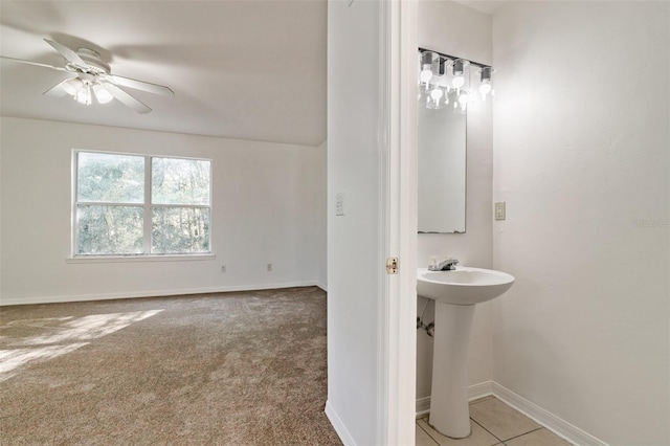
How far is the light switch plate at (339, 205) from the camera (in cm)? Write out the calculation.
Opposite edges: (340, 192), (340, 216)
Physical size ≈ 11.3 cm
Size in pixels = 216 - 192 = 24 px
Focal length ≈ 300 px
Depth = focal length · physical size / size in pixels = 300 · 11.3 / 24 = 141.2 cm
